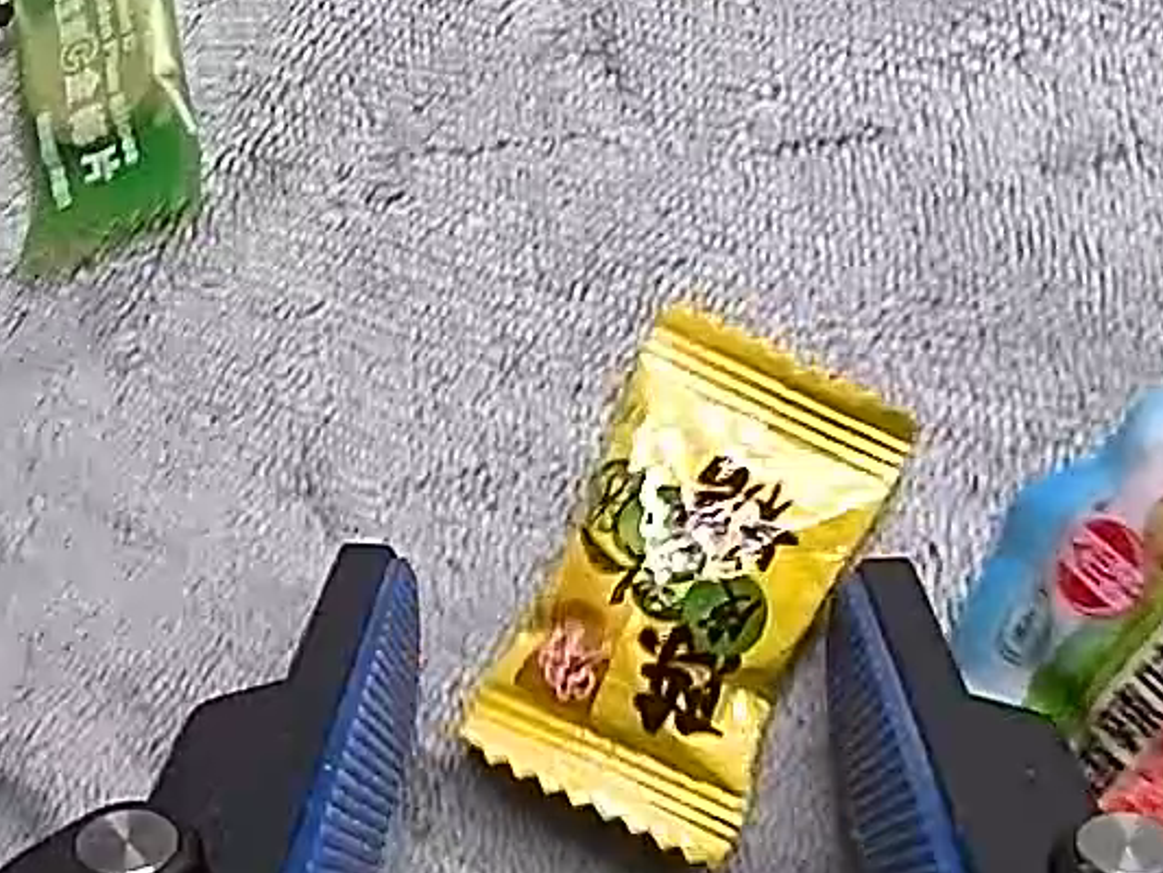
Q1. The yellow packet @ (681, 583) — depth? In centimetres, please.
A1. Around 12.2 cm.

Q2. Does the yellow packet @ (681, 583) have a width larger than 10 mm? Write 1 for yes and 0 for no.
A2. 1

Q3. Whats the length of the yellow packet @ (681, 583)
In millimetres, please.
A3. Around 48 mm.

